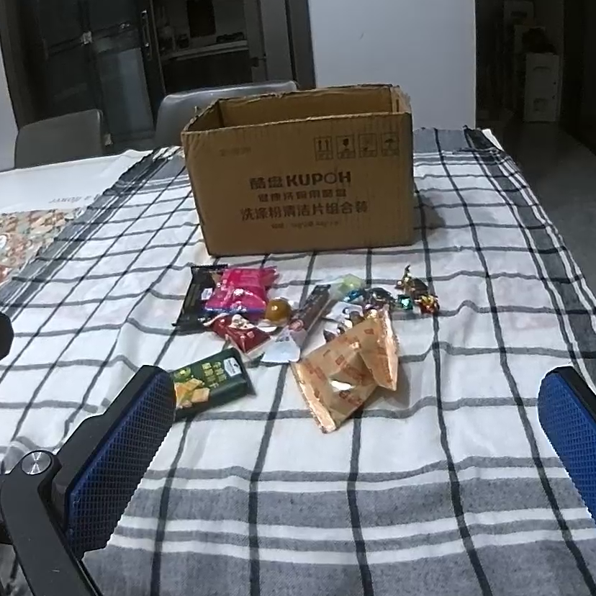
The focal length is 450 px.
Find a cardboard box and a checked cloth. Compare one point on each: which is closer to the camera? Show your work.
Cardboard box: at (288, 171), depth ≈ 44.1 cm
Checked cloth: at (428, 535), depth ≈ 21.1 cm
Comparison: 21.1 < 44.1
Closer to the camera: checked cloth
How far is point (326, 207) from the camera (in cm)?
46.3
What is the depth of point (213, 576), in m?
0.188
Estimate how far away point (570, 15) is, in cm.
288.7
